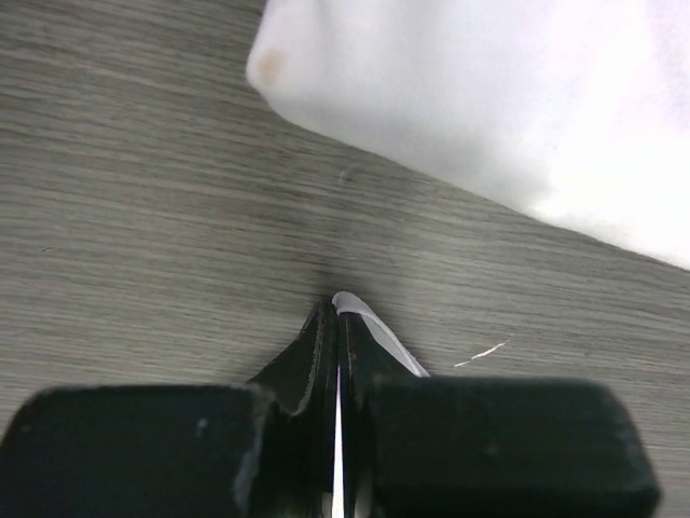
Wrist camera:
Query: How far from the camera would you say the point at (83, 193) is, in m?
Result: Relative to the camera, the point at (83, 193) sits at a depth of 0.125 m.
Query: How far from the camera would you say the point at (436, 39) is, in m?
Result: Relative to the camera, the point at (436, 39) sits at a depth of 0.083 m.
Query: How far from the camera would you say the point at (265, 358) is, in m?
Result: Relative to the camera, the point at (265, 358) sits at a depth of 0.159 m.
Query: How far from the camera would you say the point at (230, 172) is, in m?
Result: Relative to the camera, the point at (230, 172) sits at a depth of 0.126 m.
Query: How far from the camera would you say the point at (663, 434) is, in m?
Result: Relative to the camera, the point at (663, 434) sits at a depth of 0.203 m.
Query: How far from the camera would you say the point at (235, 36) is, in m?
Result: Relative to the camera, the point at (235, 36) sits at a depth of 0.111 m.
